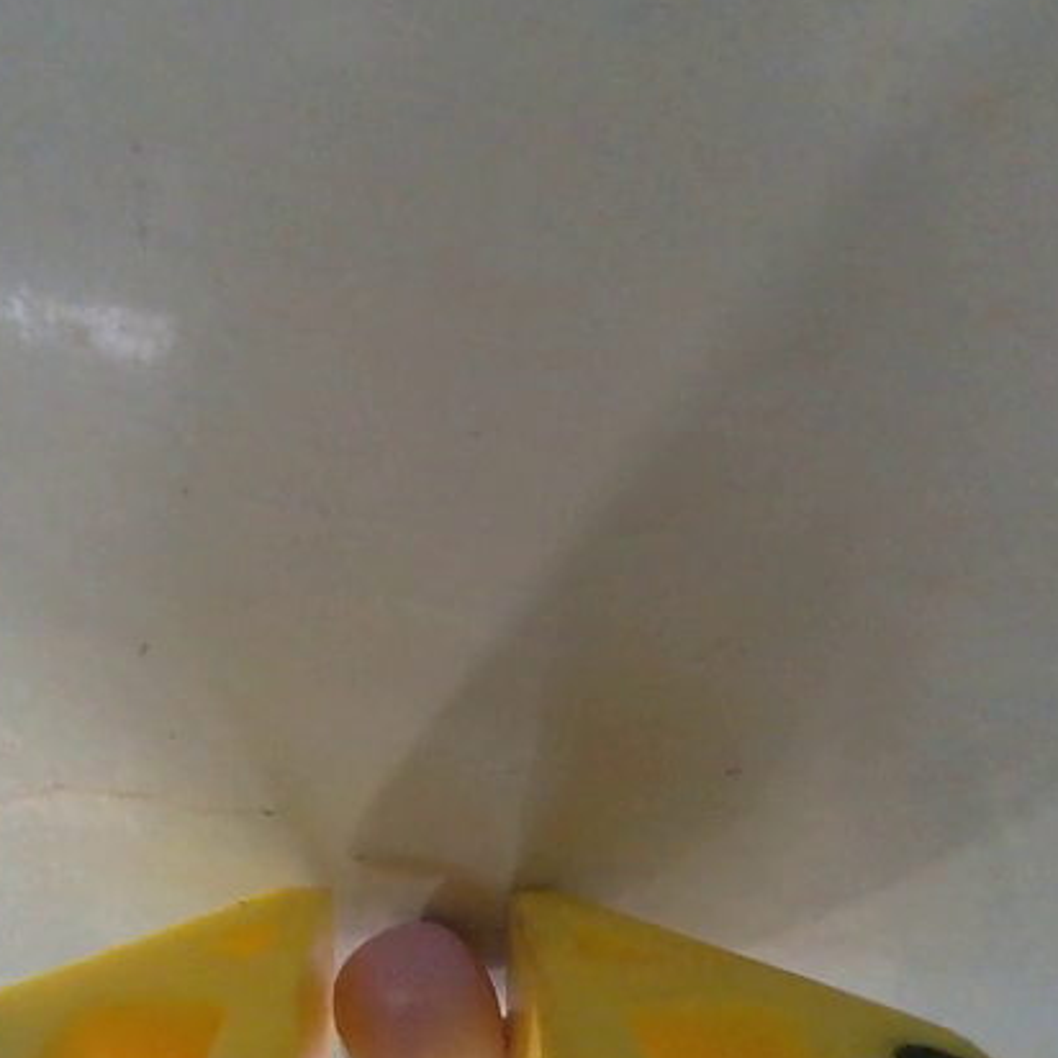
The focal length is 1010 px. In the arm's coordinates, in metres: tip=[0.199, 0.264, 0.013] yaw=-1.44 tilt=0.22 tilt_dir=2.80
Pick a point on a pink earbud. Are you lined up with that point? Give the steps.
Pink earbud: pixel (419, 1033)
Spot straight below the gripper: (422, 936)
Offset right in the picture ≈ 0.001 m
Offset up in the picture ≈ 0.000 m
Picture right, in the arm's axes = (cos(yaw), sin(yaw)) = (cos(-1.44), sin(-1.44)) = (0.130, -0.991)
Picture up, in the arm's axes = (-sin(yaw), cos(yaw)) = (0.991, 0.130)
Move = offset right · picture right + offset up · picture up = 0.001 · (0.130, -0.991) + 0.000 · (0.991, 0.130) = (0.000, -0.001) m
Target = tip + move = (0.199, 0.264) + (0.000, -0.001) = (0.199, 0.263) m
Distance to move = √(0.000² + (-0.001)²) = 0.001 m
Lined up (within 0.02 m)? 0.001 < 0.02, so yes
